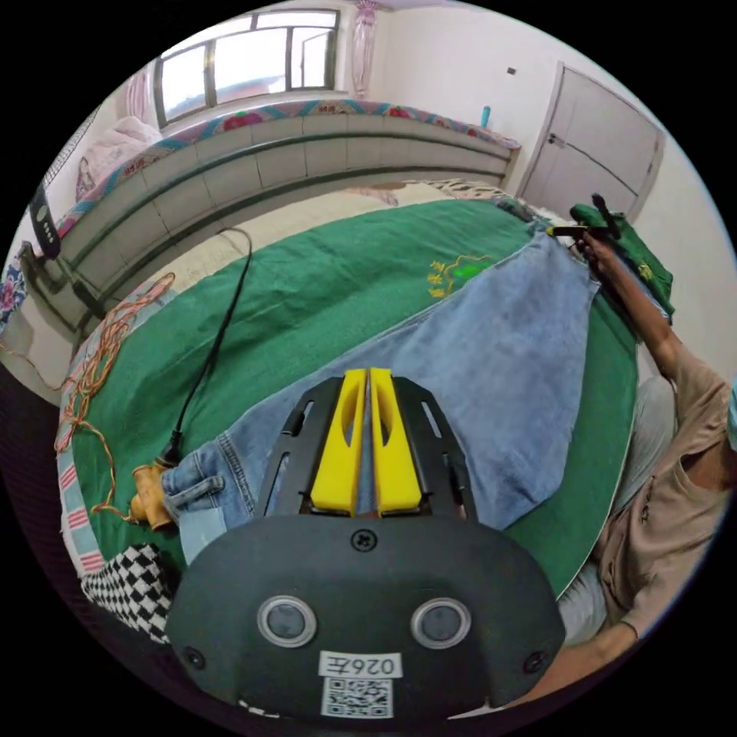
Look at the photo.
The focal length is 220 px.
Q1. Between the point at (182, 380) and the point at (200, 425), how far is it (cm)? Just the number.
A1. 9.0

Q2. Based on this photo, what's the distance between the point at (372, 262) and the point at (227, 436) (cm)? Just the number.
A2. 38.8

Q3. Tell me the distance from the camera to the point at (280, 262). Give it in cm. Just the number.
A3. 37.4

Q4. What's the camera depth reading for the point at (362, 267) (cm)? Just the number.
A4. 39.2

Q5. Guess how far the point at (461, 192) is from the lens. Give it in cm. Just the number.
A5. 70.8

Q6. camera to the point at (227, 436) distance pls
Give it in cm. Just the number.
A6. 21.0

